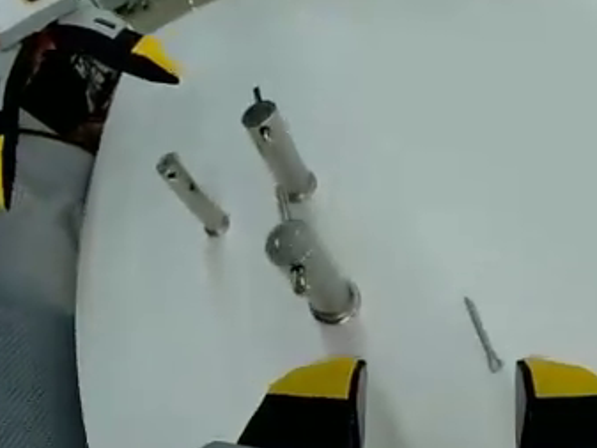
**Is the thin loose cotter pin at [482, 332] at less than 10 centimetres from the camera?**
nope

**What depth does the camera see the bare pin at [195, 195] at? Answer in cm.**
21.1 centimetres

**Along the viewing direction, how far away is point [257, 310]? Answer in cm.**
20.2 centimetres

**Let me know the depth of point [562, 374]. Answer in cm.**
7.7 centimetres

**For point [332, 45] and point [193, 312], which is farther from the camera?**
point [332, 45]

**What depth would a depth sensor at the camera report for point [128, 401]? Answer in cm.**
20.0 centimetres

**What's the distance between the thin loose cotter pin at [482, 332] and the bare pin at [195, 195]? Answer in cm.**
16.6 centimetres

